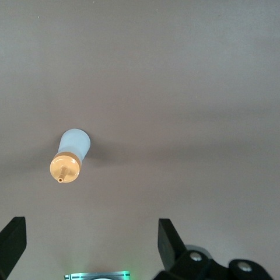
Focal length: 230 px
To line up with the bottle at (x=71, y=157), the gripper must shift left.
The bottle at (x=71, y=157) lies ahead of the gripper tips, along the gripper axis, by 23.0 centimeters.
